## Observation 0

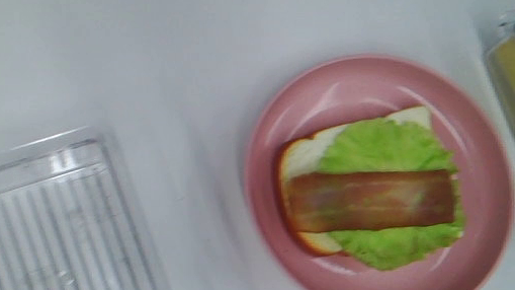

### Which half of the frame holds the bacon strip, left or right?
right

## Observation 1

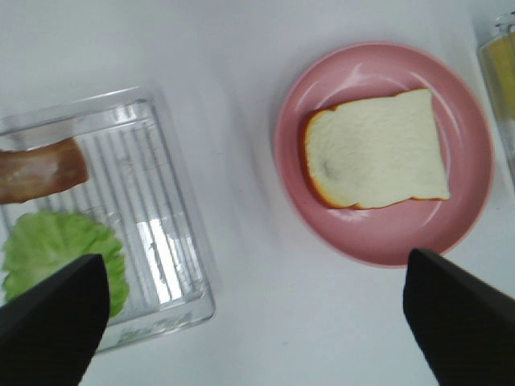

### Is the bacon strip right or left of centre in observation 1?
left

